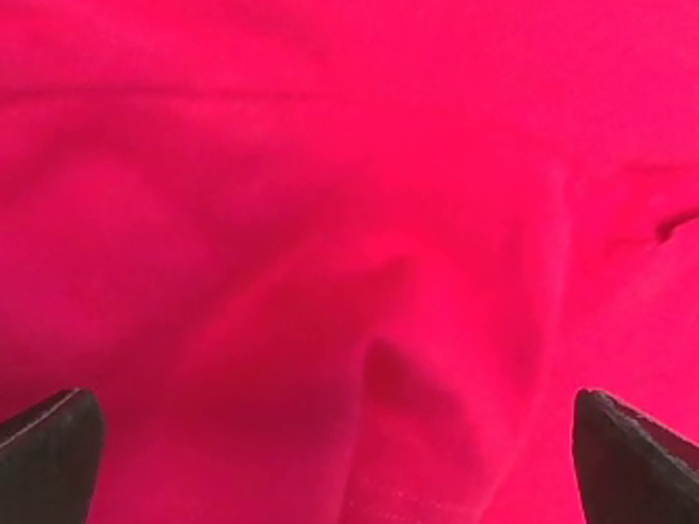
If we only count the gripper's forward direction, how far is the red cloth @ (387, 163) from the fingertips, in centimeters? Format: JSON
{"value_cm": 7.4}
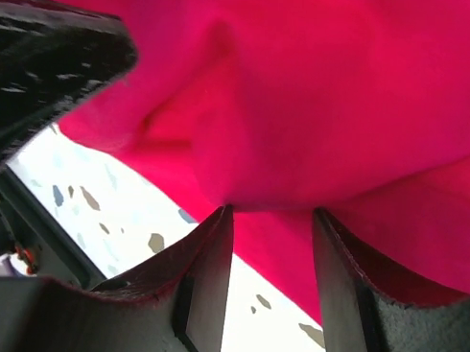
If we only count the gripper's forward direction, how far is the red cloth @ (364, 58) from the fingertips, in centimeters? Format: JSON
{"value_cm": 1.1}
